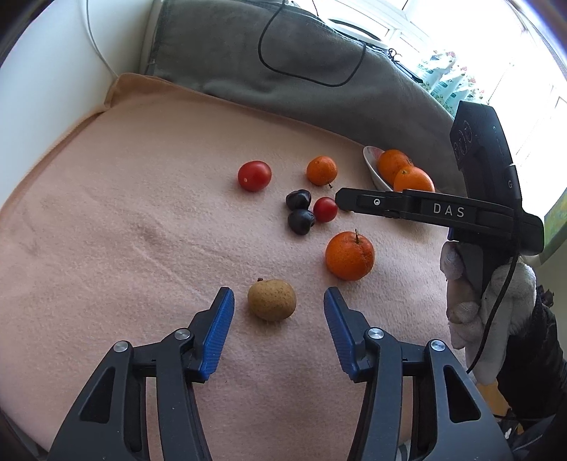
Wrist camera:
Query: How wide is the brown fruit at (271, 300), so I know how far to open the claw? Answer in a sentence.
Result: My estimate is 3.0 centimeters.
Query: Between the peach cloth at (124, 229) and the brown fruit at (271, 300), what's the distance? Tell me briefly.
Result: Somewhere around 11.6 centimeters.
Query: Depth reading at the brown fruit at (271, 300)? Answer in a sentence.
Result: It's about 12.3 centimeters away.
